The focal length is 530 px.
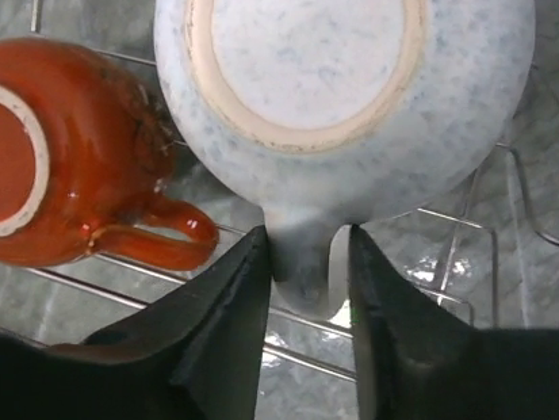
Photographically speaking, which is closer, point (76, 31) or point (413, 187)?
point (413, 187)

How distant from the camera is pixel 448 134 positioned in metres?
0.12

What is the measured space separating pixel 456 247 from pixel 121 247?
0.436 feet

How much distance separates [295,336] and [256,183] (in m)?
0.14

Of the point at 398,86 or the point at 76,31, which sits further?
the point at 76,31

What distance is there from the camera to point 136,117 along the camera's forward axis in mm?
187

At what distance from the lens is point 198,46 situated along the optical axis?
0.413 ft

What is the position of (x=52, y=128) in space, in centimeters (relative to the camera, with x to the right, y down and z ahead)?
(-7.0, -2.5, 16.9)

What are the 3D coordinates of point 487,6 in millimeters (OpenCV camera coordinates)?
(45, -44, 108)

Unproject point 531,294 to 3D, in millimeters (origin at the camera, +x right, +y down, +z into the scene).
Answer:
(105, 35, 216)

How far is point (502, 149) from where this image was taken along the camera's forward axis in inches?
8.11

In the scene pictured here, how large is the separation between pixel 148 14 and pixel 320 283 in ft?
0.53

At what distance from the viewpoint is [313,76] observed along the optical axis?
4.65 inches

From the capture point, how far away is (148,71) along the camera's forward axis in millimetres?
247

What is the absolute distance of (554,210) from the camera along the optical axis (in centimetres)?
20.5

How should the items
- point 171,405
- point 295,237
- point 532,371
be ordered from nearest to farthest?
point 532,371
point 171,405
point 295,237

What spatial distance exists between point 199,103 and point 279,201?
0.03m

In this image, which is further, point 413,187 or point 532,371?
point 413,187

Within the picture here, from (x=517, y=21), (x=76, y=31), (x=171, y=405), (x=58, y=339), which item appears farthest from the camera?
(x=58, y=339)

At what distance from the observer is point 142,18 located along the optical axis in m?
0.24

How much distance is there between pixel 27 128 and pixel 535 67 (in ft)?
0.59

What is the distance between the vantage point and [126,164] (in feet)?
0.60

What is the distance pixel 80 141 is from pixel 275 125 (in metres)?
0.08
